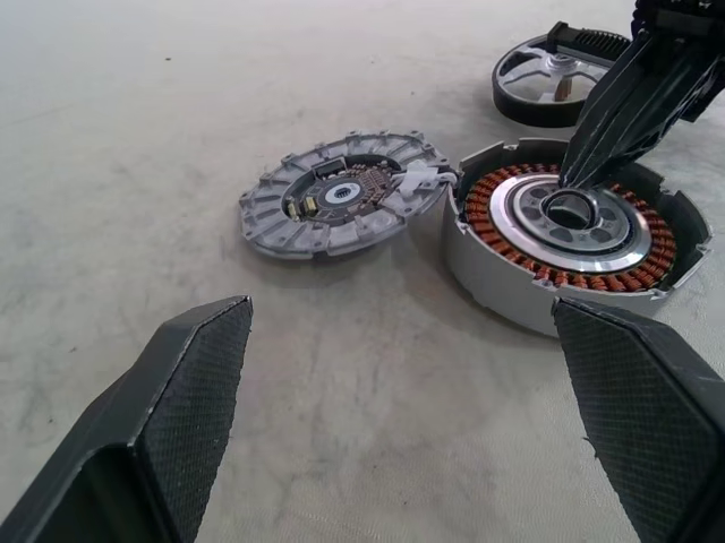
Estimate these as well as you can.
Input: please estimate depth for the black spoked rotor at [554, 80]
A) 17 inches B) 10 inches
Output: B) 10 inches
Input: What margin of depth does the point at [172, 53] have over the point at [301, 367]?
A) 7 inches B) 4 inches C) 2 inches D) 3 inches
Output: A) 7 inches
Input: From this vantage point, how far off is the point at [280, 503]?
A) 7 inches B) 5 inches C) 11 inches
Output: B) 5 inches
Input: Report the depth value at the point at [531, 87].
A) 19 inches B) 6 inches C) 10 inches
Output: C) 10 inches
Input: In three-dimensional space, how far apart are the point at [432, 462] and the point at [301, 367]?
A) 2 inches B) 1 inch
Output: A) 2 inches
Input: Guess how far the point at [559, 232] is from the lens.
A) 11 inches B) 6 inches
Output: B) 6 inches
